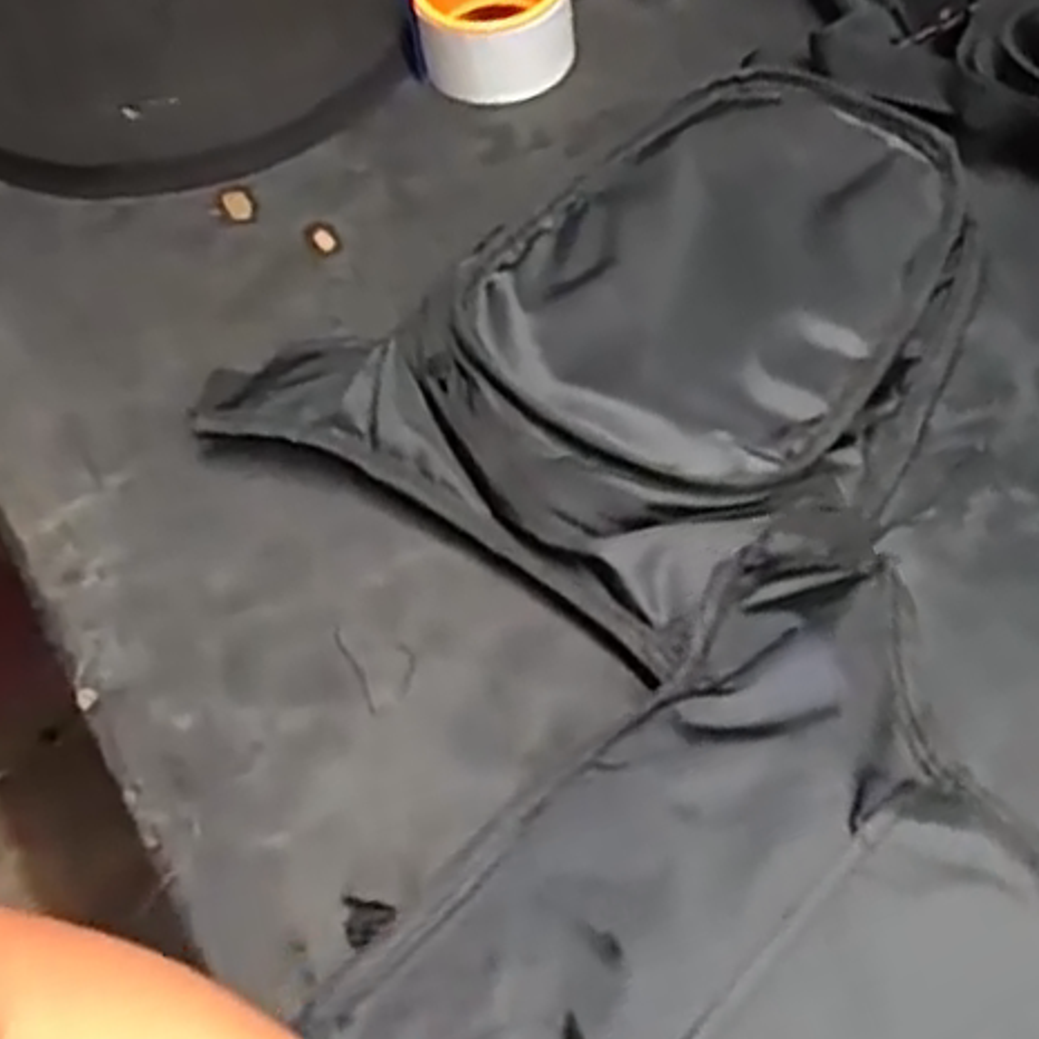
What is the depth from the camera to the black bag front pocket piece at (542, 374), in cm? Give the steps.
Edge pixels: (198, 432), (954, 151)
True span across the line of sight ~ 34.3 cm
Span in the image = sqrt((954 - 198)**2 + (432 - 151)**2) = 807 px
Focal length ~ 1320 px
Depth = focal length * true span / span in the image = 1320 * 34.3 / 807 = 56.1 cm
